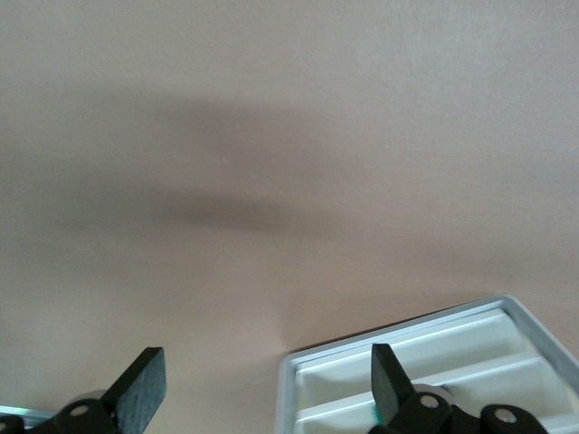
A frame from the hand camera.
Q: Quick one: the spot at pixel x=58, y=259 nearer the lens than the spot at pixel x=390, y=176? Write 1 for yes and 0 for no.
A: 0
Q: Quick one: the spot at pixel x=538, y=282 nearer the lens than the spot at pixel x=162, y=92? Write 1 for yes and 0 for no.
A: 0
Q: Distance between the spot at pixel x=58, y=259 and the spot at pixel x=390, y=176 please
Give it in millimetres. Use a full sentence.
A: Measured in 3D, the distance from the spot at pixel x=58, y=259 to the spot at pixel x=390, y=176 is 385 mm.
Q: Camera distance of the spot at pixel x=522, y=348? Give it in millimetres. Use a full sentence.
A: The depth of the spot at pixel x=522, y=348 is 357 mm.
